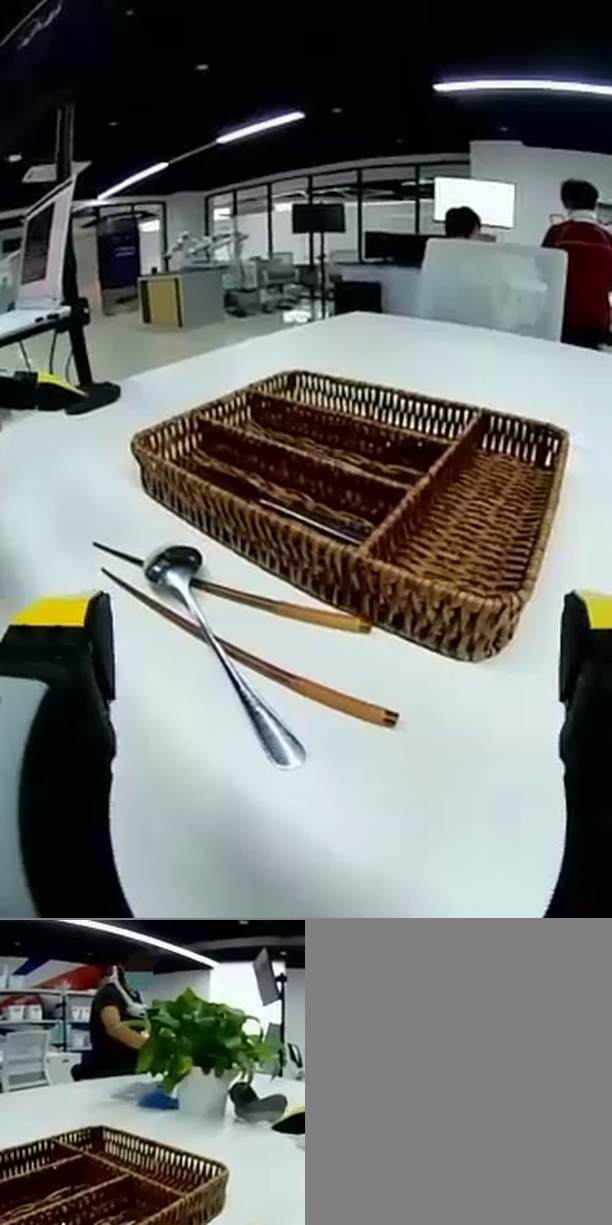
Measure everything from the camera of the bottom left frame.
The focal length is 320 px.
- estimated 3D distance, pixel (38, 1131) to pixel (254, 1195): 455 millimetres
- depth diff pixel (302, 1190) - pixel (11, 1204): 103 millimetres
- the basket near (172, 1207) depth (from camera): 271 millimetres
